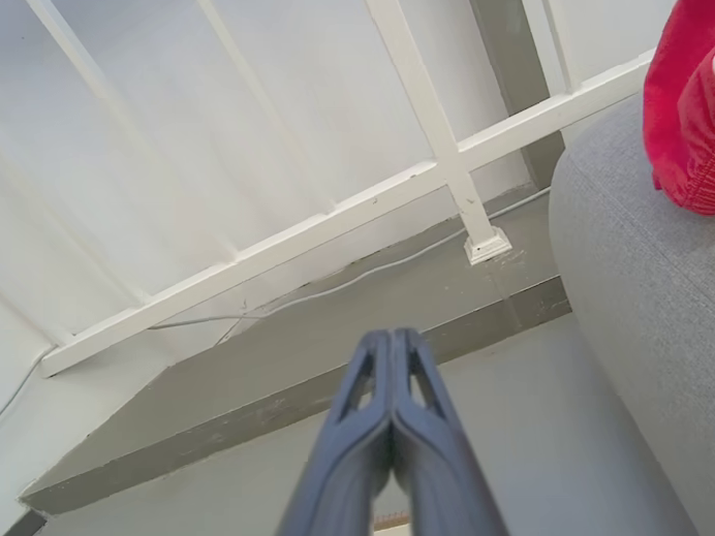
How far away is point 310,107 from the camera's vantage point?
1.010 m

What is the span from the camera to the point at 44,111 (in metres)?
0.997

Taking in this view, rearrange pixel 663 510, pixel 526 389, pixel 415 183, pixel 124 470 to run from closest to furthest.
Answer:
pixel 663 510 → pixel 526 389 → pixel 415 183 → pixel 124 470

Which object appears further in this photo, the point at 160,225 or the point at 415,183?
the point at 160,225

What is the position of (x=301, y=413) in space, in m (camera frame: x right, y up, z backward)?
(-0.098, -0.254, -0.866)

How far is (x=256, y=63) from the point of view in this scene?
3.172ft

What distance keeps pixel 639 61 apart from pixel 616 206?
0.494 m

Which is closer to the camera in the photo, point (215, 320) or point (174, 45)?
point (174, 45)

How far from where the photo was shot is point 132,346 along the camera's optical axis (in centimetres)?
110.4

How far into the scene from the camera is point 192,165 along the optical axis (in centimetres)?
106.6

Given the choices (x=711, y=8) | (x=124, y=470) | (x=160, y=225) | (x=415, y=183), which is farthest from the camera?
(x=160, y=225)

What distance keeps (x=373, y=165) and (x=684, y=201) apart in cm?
81.2

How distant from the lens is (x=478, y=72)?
99.4 centimetres

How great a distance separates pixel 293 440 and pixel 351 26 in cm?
74.2

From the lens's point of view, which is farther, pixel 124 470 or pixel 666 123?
pixel 124 470

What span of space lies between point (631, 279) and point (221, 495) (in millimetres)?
735

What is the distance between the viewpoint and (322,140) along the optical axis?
3.411ft

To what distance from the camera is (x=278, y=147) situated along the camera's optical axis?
1042mm

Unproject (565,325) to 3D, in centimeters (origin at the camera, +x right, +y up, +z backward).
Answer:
(31.5, -8.8, -74.8)

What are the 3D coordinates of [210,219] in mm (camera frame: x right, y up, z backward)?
(-249, 81, -868)

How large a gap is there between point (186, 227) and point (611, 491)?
949 mm

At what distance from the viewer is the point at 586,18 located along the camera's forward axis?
919 millimetres

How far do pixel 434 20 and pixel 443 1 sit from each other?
0.110 ft
